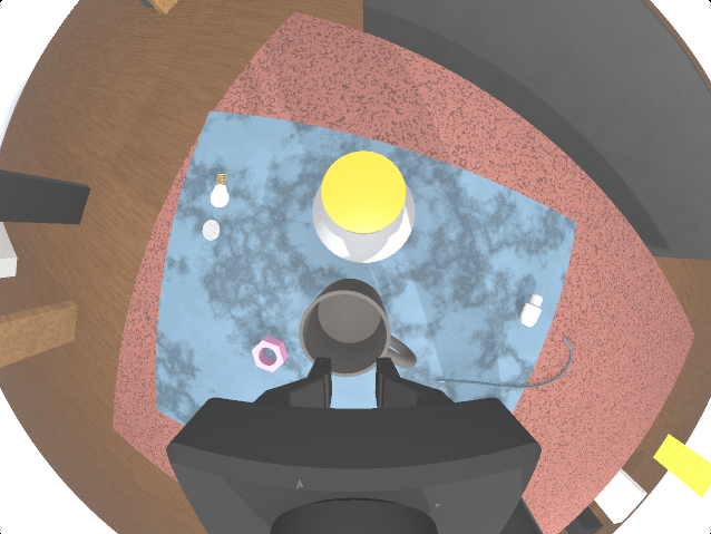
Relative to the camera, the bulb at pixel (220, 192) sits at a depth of 0.256 meters.
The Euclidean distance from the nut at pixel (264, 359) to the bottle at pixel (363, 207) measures 0.242 meters.
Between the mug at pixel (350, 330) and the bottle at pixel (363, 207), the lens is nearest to the bottle.
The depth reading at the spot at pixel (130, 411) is 0.305 meters.
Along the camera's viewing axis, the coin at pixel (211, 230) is 0.276 meters out.
